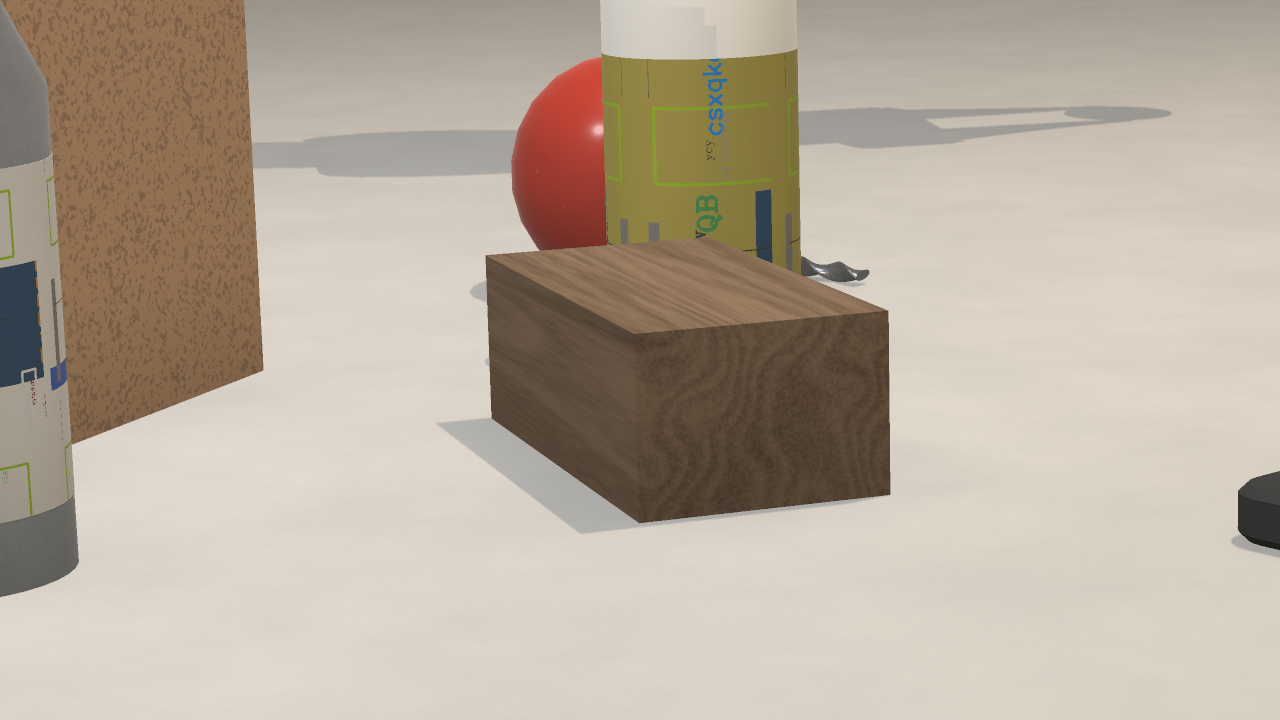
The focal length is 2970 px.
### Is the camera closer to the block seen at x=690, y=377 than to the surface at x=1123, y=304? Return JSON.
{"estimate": true}

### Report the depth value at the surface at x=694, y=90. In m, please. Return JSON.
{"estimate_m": 0.773}

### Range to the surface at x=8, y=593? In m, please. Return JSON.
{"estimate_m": 0.593}

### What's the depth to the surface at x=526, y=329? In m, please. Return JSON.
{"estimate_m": 0.704}

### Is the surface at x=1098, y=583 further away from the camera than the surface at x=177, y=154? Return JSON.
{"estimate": false}

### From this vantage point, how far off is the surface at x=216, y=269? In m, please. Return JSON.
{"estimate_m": 0.782}

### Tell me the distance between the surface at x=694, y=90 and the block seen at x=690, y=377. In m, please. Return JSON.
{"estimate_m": 0.159}

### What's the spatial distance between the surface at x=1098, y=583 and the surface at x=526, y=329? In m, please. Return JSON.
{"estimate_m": 0.177}

